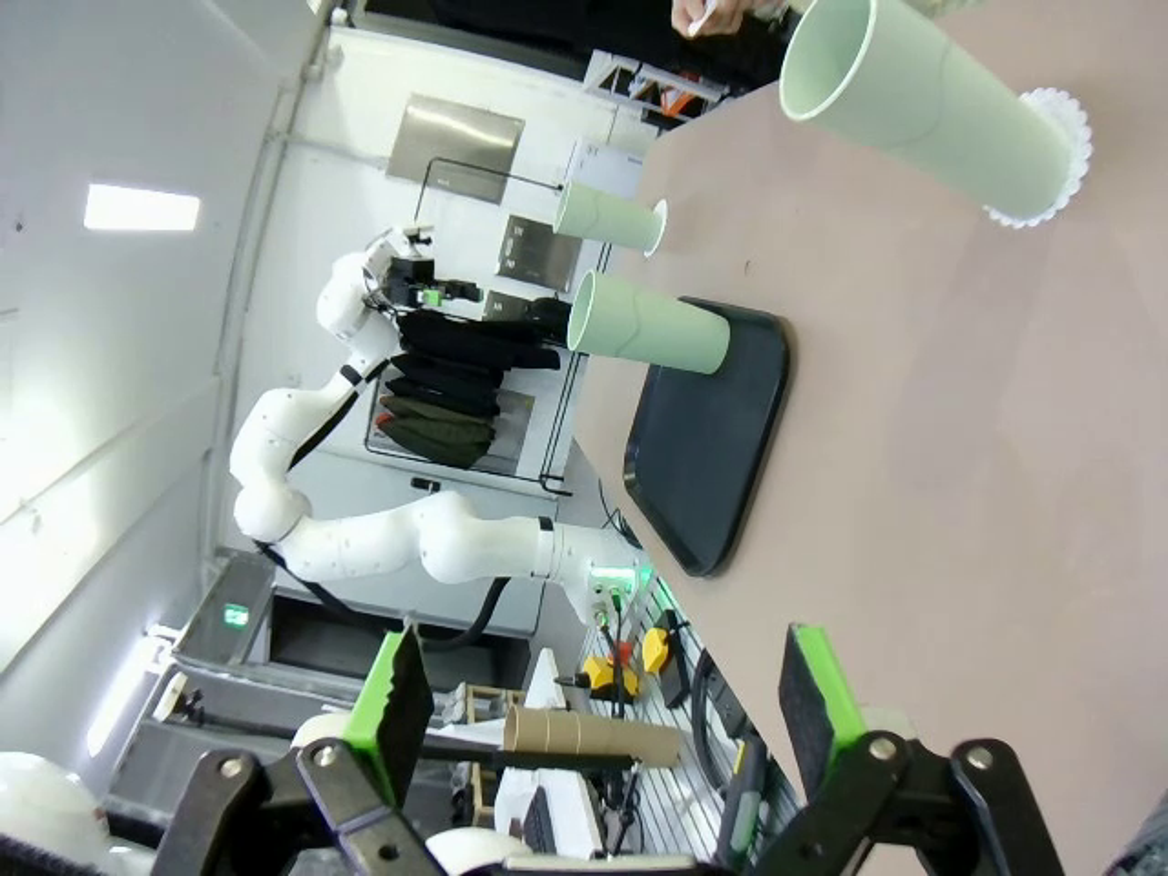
**Question:** Looking at the tall pale mint-green plastic cup at pixel (623, 320), how wide is it? Measure in millimetres.
**Answer:** 69

**Question:** How much length does the tall pale mint-green plastic cup at pixel (623, 320) have? Measure in millimetres.
**Answer:** 172

**Question:** What's the camera depth reading for the black tray at pixel (699, 438)? Measure in millimetres.
**Answer:** 704

**Question:** What's the 3D distance the black tray at pixel (699, 438) to the tall pale mint-green plastic cup at pixel (623, 320)? Measure in millimetres.
**Answer:** 159

